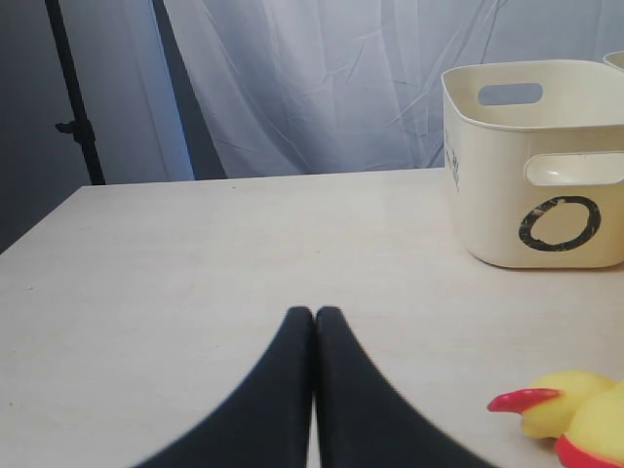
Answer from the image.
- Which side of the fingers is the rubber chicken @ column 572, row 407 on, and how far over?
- 5.6in to the right
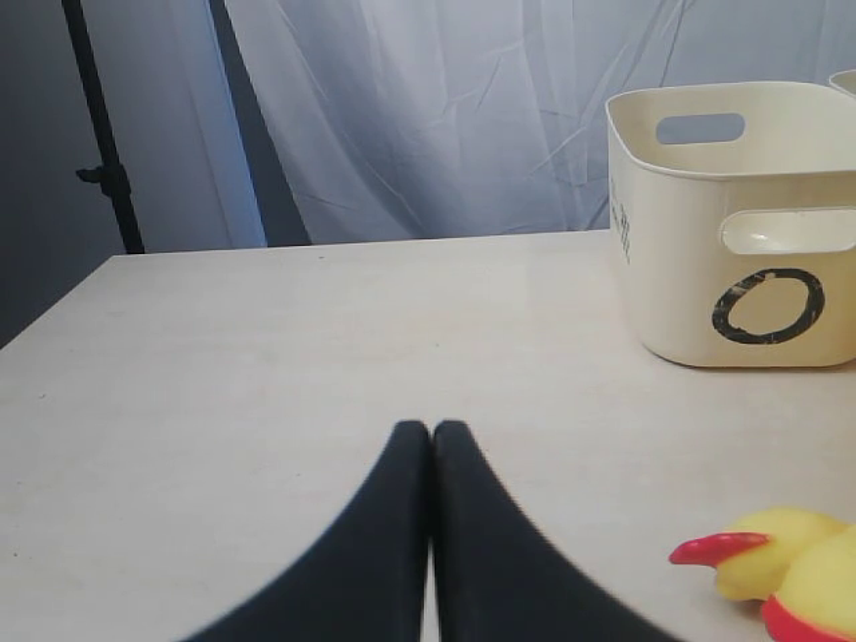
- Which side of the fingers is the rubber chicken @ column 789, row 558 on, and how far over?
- 5.6in to the right
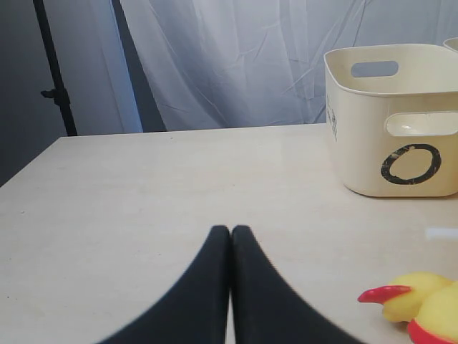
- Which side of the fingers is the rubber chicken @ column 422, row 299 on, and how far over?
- 5.6in to the right
